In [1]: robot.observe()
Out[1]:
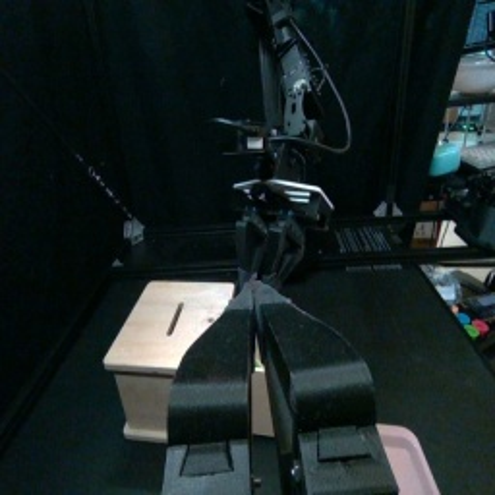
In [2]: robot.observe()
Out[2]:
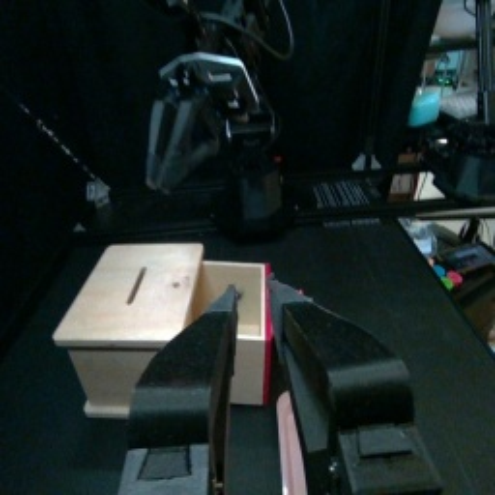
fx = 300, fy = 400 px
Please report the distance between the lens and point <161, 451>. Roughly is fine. 7 centimetres.
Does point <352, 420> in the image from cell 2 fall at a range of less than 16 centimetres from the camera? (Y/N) Y.
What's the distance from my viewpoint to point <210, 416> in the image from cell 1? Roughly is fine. 7 centimetres.
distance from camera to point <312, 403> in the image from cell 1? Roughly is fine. 7 centimetres.
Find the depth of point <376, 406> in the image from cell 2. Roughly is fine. 7 centimetres.
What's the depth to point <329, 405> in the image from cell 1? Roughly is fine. 7 centimetres.
